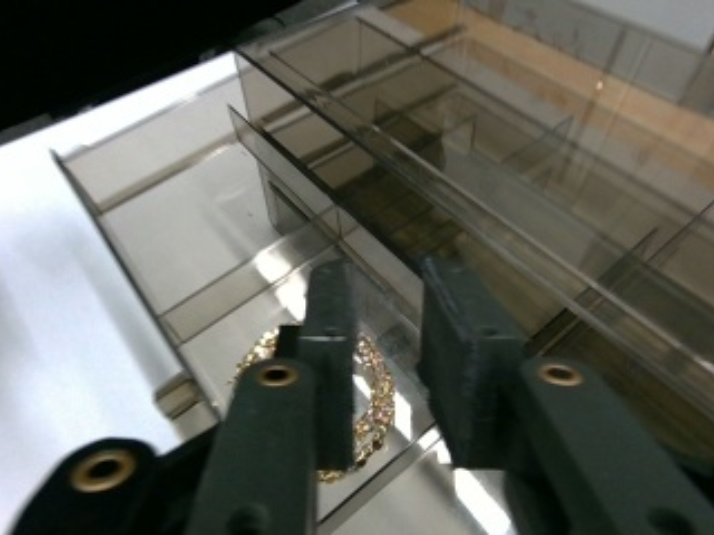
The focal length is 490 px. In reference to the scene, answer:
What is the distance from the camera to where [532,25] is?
228 millimetres

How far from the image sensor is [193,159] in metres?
0.20

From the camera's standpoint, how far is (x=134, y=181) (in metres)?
0.19

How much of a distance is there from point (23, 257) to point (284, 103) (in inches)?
7.34

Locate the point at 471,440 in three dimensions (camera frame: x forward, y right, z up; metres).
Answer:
(0.075, 0.018, -0.026)

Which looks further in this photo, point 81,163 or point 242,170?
point 242,170

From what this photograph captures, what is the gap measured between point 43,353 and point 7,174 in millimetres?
148

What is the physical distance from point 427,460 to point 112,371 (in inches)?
5.84

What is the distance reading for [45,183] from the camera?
30.2cm

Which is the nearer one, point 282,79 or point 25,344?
point 282,79

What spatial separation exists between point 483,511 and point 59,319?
21.7 cm

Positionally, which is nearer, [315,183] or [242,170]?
[315,183]

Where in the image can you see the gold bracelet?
[378, 386]

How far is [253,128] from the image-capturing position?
0.20 meters

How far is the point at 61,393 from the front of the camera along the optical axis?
8.53 inches

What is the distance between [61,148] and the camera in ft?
1.06

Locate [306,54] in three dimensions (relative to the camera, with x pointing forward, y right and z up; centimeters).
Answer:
(20.4, -2.1, 9.0)

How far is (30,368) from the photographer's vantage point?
8.84 inches
